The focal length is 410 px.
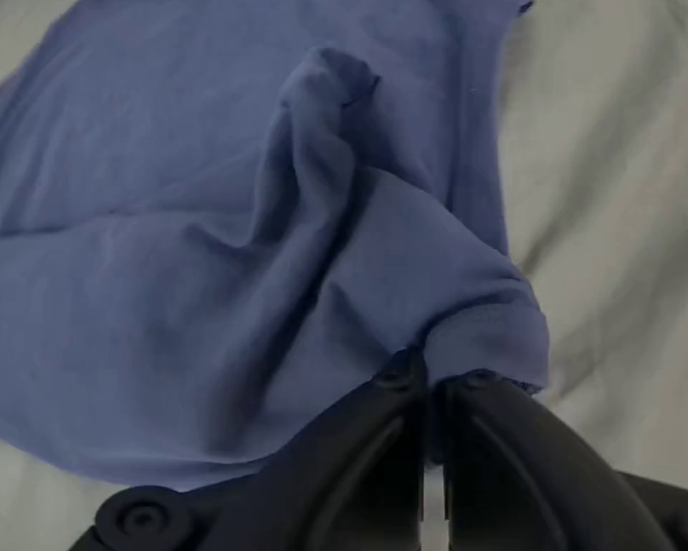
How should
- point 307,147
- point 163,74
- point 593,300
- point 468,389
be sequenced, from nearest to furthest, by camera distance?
point 468,389 < point 593,300 < point 307,147 < point 163,74

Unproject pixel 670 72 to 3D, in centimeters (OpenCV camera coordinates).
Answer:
(12.5, -7.4, 10.7)

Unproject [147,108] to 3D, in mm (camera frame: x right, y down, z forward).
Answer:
(-123, -92, 216)

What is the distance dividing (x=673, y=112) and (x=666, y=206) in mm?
40

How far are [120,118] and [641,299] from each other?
11.26 inches

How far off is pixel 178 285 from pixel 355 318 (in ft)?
0.275

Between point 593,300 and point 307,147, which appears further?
point 307,147

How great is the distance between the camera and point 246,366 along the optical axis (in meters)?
0.149

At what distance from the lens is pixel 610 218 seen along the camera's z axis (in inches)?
4.37

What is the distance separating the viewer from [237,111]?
18.6 cm

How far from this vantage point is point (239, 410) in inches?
5.91

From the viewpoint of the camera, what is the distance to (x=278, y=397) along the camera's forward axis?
0.148 m

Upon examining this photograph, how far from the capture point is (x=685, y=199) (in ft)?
0.331

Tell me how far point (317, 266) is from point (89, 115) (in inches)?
8.72

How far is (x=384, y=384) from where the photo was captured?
9.4 centimetres

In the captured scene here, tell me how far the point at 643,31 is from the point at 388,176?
0.411 feet

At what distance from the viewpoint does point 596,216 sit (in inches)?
4.45

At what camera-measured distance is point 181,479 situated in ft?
0.511

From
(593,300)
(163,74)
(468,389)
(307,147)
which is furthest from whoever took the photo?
(163,74)

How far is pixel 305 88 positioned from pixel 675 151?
0.448 feet

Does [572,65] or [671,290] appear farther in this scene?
[572,65]

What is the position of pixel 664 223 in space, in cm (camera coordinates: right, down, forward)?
(10.3, -1.2, 10.3)

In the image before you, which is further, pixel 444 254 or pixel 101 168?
pixel 101 168
